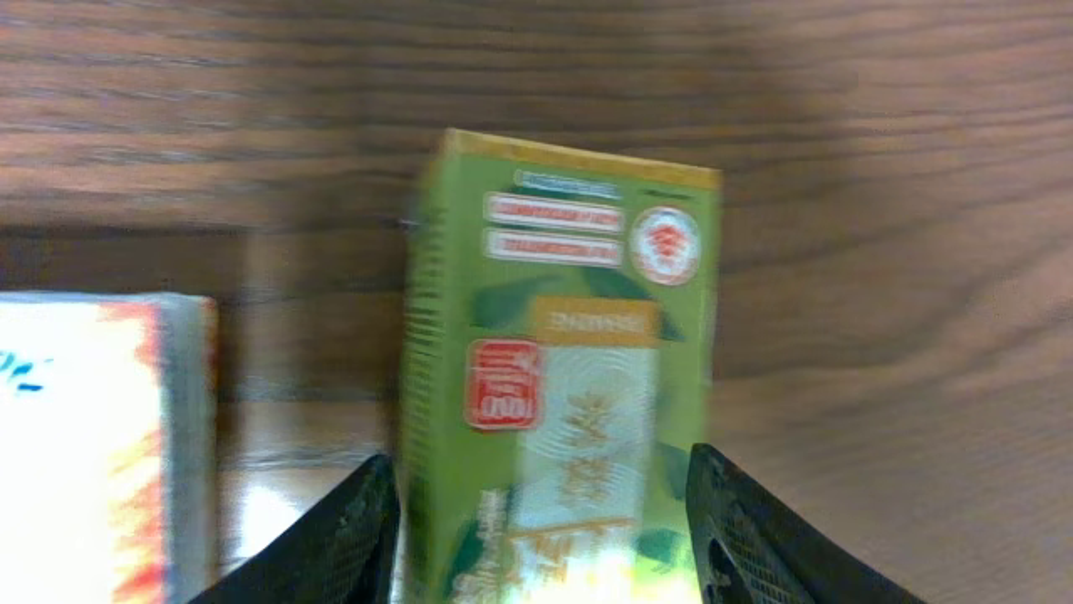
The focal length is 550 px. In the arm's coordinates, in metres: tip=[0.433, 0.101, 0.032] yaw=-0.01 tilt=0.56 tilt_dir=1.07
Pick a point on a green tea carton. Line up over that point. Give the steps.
Green tea carton: at (560, 299)
Where the gripper would land: (530, 499)
Offset right in the image ≈ 0.005 m
Offset up in the image ≈ 0.034 m
Image right, in the arm's axes = (cos(yaw), sin(yaw)) = (cos(-0.01), sin(-0.01)) = (1.000, -0.010)
Image up, in the arm's axes = (-sin(yaw), cos(yaw)) = (0.010, 1.000)
Move = offset right × image right + offset up × image up = 0.005 × (1.000, -0.010) + 0.034 × (0.010, 1.000) = (0.005, 0.034) m
New position = tip + move = (0.433, 0.101) + (0.005, 0.034) = (0.438, 0.135) m
Length of the move = √(0.005² + 0.034²) = 0.034 m
Lined up before moving (within 0.02 m)? 0.034 ≥ 0.02, so no
